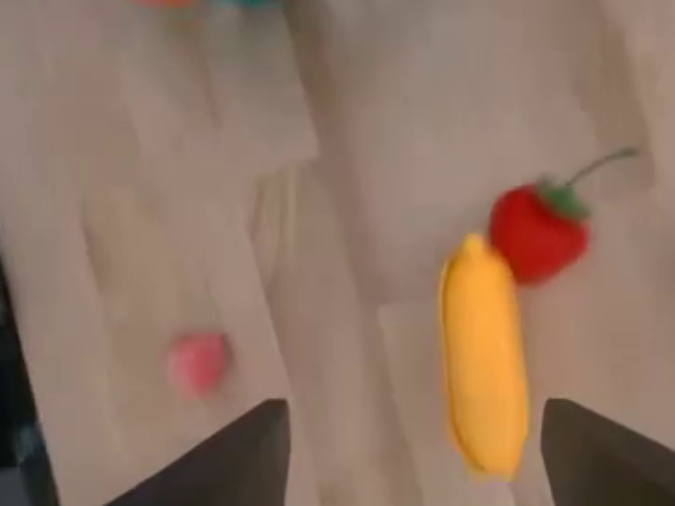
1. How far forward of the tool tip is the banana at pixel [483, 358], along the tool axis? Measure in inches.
about 4.7 in
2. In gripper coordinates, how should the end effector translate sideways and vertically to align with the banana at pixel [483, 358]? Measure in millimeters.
right 35 mm, then down 44 mm
